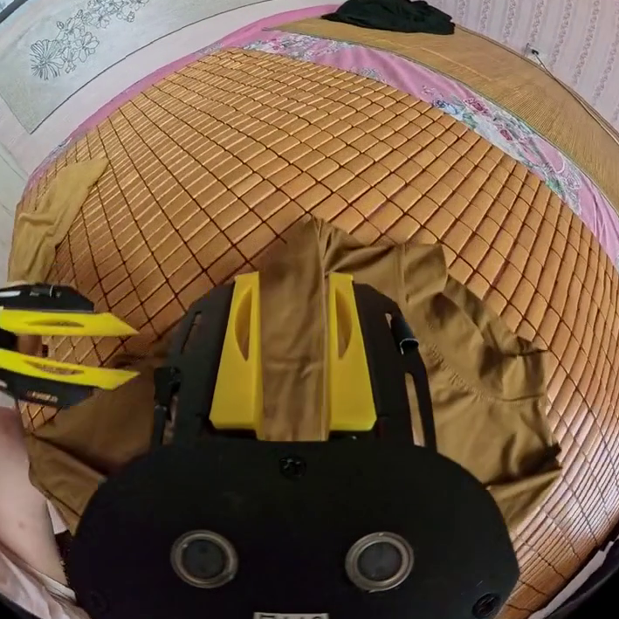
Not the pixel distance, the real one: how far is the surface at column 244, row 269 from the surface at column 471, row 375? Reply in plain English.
Roughly 10.4 inches in a straight line.

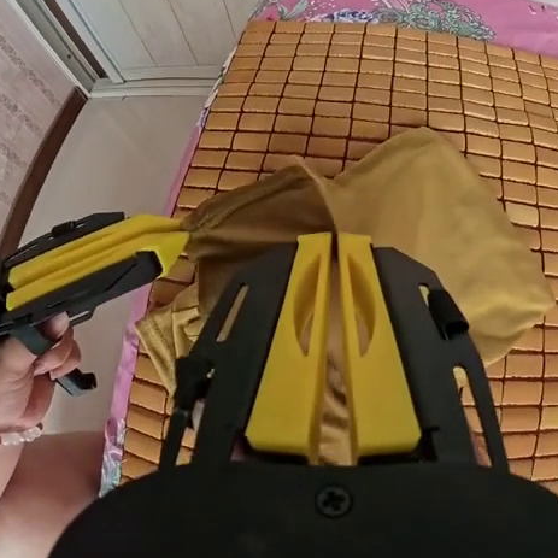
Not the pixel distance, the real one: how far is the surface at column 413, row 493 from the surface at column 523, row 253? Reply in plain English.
Roughly 11.0 inches in a straight line.

